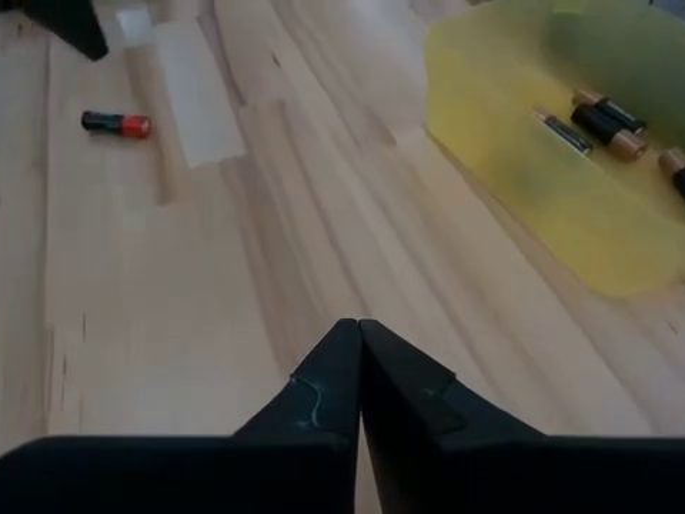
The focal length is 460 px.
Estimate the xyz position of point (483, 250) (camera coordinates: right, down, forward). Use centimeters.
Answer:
(7.7, -0.3, 26.1)

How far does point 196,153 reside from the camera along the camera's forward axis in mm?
311

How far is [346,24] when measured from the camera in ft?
1.330

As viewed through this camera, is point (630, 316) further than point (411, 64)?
No

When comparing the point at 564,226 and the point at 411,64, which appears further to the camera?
the point at 411,64

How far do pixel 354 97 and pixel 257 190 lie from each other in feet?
0.366

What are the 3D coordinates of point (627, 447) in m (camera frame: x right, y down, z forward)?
(0.021, 0.014, 0.036)

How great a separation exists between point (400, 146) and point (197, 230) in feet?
0.469

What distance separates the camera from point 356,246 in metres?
0.263

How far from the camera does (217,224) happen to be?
0.273 m

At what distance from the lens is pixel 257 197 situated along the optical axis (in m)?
0.286

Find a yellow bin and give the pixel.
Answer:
(591, 157)

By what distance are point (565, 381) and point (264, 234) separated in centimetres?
17.0

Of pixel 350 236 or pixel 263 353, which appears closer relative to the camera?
pixel 263 353

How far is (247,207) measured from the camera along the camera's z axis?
281mm

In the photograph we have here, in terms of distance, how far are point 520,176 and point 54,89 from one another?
35.8cm

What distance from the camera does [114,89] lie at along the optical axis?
0.358m

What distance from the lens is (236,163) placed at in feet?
0.997
